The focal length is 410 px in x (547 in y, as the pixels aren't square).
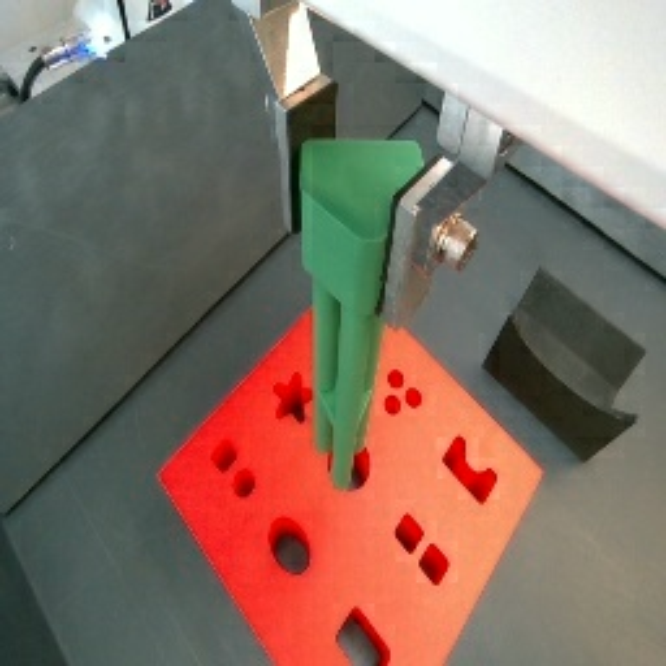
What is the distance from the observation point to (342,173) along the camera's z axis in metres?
0.133

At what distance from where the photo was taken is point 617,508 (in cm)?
38.0

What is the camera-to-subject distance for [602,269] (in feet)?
1.624

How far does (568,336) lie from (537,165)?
200 millimetres

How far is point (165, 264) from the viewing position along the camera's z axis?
1.337 ft

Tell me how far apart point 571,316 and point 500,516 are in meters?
0.207

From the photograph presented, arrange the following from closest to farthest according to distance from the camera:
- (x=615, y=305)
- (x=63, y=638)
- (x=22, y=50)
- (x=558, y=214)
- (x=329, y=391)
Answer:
(x=329, y=391) < (x=63, y=638) < (x=615, y=305) < (x=558, y=214) < (x=22, y=50)

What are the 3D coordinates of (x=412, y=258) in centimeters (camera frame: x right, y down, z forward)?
(2.5, -1.6, 11.6)

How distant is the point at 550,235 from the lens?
515 millimetres

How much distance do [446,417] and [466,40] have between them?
313mm

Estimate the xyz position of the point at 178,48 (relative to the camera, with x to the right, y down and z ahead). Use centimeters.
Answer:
(-14.1, -20.7, 38.7)

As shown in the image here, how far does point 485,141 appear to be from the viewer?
9.4cm

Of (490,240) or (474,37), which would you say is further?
(490,240)

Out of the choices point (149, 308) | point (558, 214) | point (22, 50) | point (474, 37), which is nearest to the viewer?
point (474, 37)

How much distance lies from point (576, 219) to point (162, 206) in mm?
504

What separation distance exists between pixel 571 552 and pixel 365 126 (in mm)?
434

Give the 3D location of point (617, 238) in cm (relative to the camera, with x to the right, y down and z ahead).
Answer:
(36.5, -9.2, 50.3)

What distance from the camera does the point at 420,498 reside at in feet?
1.079

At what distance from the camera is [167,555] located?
352 millimetres

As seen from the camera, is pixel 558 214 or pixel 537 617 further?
pixel 558 214

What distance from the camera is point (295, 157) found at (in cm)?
14.0

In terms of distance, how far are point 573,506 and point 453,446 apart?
0.129m
